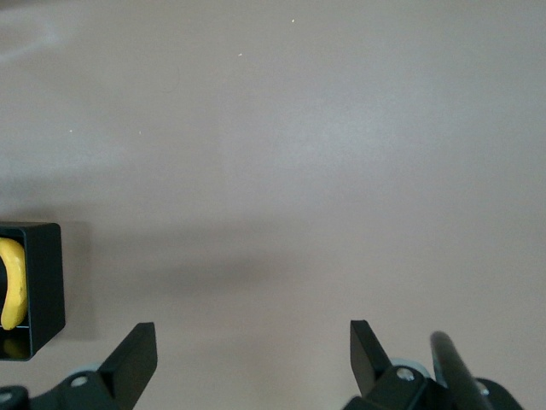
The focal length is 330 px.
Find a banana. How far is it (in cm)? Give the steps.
Pixel: (12, 252)
Opposite edges: (13, 240), (13, 328)
Apparent size = 328 − 240 = 88 px
Physical size ≈ 14.9 cm
Distance = focal length × physical size ÷ apparent size = 330 × 14.9 ÷ 88 = 55.9 cm
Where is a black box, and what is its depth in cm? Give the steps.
Pixel: (38, 238)
Opposite edges: (32, 223), (32, 355)
Apparent size = 355 − 223 = 132 px
Physical size ≈ 23.1 cm
Distance = focal length × physical size ÷ apparent size = 330 × 23.1 ÷ 132 = 57.8 cm
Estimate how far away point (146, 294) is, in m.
0.67
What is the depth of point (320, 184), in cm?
62.5
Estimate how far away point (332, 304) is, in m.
0.65
